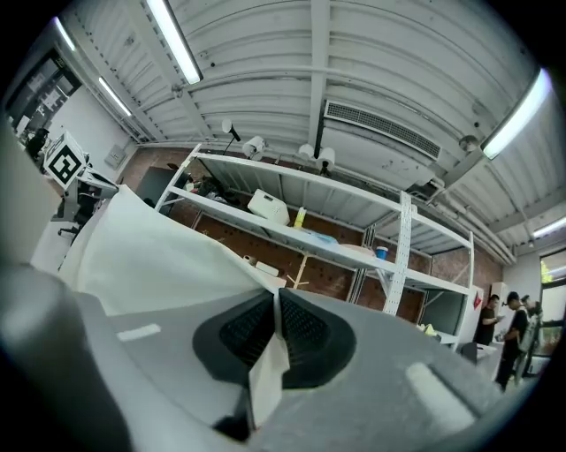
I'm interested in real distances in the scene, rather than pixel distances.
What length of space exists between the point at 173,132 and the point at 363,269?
175.53 inches

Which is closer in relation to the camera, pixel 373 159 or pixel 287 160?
pixel 373 159

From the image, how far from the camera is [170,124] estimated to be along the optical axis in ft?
6.803

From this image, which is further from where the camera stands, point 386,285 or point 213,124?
point 213,124

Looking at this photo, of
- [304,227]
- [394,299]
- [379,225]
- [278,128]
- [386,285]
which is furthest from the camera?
[278,128]

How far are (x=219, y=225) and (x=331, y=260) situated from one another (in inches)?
52.26

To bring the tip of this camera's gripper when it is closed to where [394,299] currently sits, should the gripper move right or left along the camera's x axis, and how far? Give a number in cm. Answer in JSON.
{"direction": "right", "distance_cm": 68.1}

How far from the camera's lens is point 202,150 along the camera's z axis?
6.836ft

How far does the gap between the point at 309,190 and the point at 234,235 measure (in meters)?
0.970

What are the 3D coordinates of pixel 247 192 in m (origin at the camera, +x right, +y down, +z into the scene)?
(-0.397, -0.386, 1.582)

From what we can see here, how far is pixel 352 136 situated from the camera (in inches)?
42.30

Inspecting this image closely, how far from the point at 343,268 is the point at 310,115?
64.42 inches

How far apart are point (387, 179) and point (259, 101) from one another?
6.104 ft

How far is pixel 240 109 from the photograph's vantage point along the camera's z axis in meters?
1.511

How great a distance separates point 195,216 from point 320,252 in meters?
1.638

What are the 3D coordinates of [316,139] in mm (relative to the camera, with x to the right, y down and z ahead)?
(439, -1004, 1416)

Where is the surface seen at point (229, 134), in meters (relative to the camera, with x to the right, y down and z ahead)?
(-0.896, -1.594, 2.045)

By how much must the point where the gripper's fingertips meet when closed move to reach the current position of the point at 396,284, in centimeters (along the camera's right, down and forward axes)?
(69.9, 31.1, 48.9)

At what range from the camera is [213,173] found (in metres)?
1.422

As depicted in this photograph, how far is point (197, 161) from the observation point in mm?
1211

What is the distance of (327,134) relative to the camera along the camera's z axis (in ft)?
3.871

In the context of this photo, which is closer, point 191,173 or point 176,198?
point 176,198

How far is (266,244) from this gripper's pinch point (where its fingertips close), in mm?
1332

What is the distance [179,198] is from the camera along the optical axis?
1212 mm

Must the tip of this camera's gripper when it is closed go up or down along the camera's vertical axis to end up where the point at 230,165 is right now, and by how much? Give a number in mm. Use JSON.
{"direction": "up", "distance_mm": 588}

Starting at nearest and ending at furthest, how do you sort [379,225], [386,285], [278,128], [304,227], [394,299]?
[394,299]
[386,285]
[379,225]
[304,227]
[278,128]

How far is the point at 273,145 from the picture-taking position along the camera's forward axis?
78.31 inches
